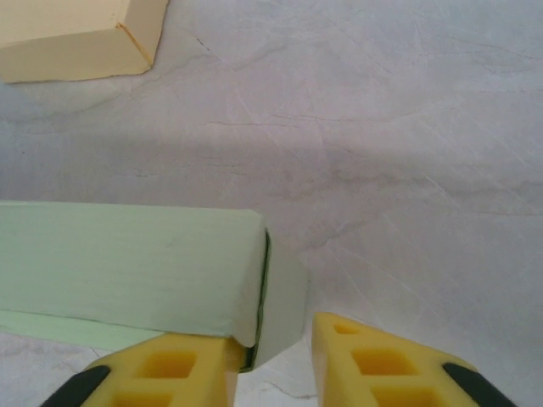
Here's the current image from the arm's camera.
Checking: how far is the surface at <78, 361> from my camera right now?
Options: 106 millimetres | 208 millimetres | 76 millimetres | 149 millimetres
208 millimetres
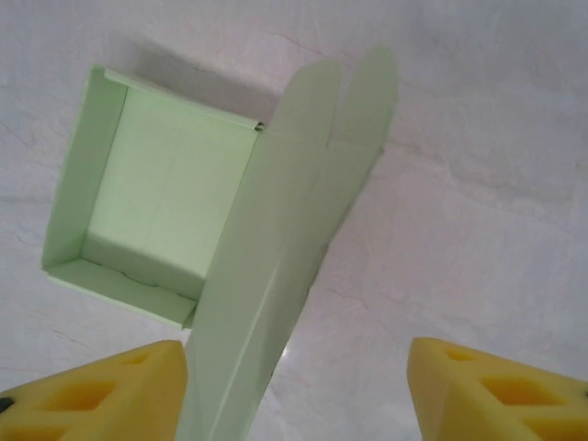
Checking: how far is the surface at <261, 107> from my camera right now?
Options: 166 millimetres | 260 millimetres | 105 millimetres | 67 millimetres
260 millimetres
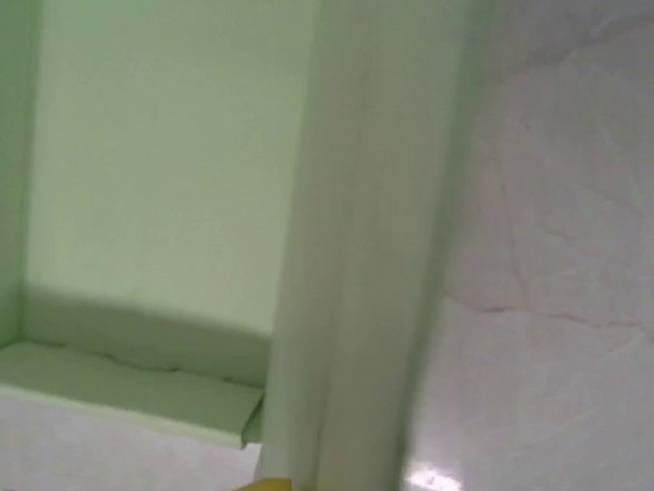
Checking: how far is the surface at <530, 254> from my camera right now?
Options: 207 millimetres | 66 millimetres | 367 millimetres | 116 millimetres
207 millimetres
